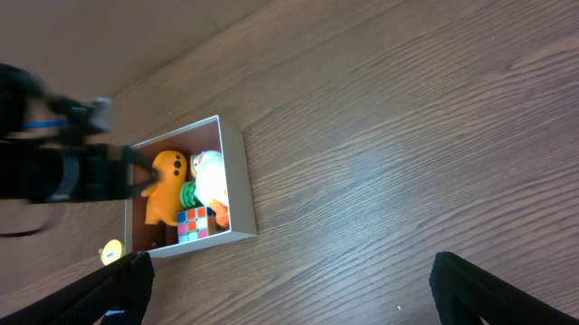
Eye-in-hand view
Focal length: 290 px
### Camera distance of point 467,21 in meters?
Approx. 0.481 m

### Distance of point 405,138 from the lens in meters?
Approx. 0.457 m

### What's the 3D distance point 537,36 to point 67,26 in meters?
Approx. 0.803 m

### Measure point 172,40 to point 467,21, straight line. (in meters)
Approx. 0.579 m

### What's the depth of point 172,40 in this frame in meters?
Approx. 0.649 m

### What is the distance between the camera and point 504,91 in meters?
Approx. 0.429 m

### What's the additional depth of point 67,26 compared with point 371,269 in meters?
Approx. 0.130 m

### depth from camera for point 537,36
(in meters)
Approx. 0.437 m

